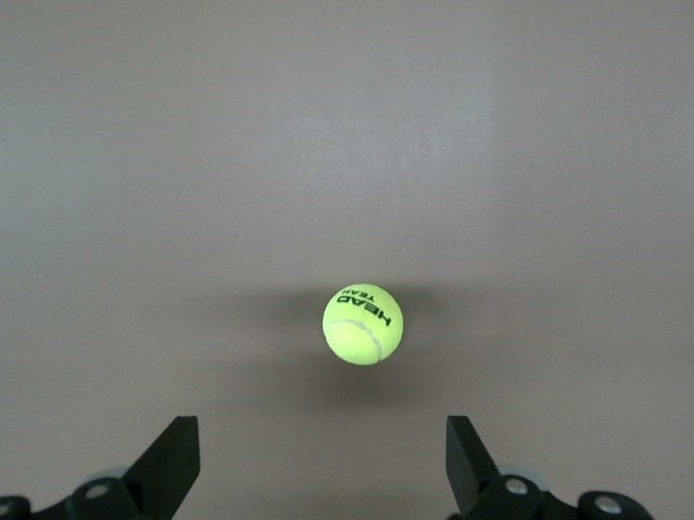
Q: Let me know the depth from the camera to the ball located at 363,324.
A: 32.3 cm
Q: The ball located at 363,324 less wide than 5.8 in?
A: yes
